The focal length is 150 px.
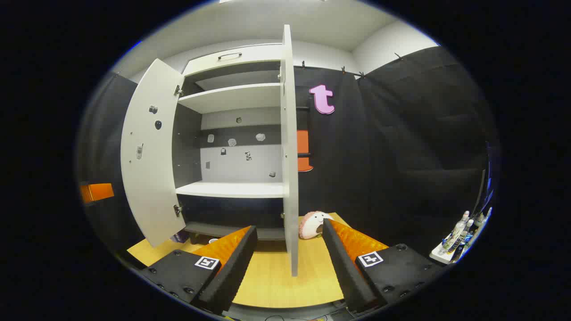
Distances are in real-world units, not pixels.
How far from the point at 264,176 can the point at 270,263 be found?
508mm

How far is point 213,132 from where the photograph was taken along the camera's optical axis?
0.74 m

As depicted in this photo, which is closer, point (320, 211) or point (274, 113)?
point (274, 113)

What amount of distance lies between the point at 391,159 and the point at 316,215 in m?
0.72

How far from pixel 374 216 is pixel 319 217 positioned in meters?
0.62

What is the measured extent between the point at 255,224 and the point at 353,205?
81.5cm

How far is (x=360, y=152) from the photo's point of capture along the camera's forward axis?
3.342 feet

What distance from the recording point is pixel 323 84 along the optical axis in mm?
1019

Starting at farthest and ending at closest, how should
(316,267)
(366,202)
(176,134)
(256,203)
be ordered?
(366,202) → (256,203) → (176,134) → (316,267)

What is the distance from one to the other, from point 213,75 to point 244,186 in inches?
24.87

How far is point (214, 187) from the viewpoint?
1.785ft

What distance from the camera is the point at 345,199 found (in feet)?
3.32

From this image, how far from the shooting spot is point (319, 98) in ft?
3.30

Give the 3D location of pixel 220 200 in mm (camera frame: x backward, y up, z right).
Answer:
(-739, -242, -380)

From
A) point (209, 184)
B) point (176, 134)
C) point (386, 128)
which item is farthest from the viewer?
point (386, 128)

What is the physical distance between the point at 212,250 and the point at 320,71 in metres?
1.47

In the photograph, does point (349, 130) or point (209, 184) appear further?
point (349, 130)

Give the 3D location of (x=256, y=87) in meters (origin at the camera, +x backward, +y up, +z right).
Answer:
(-0.469, 0.340, -0.112)

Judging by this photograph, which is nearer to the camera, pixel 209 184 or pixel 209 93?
pixel 209 93

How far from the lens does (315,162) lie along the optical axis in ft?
3.26

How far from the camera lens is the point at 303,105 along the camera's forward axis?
38.98 inches

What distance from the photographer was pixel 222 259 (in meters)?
0.07

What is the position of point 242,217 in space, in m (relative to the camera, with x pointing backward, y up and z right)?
(-0.640, -0.301, -0.214)
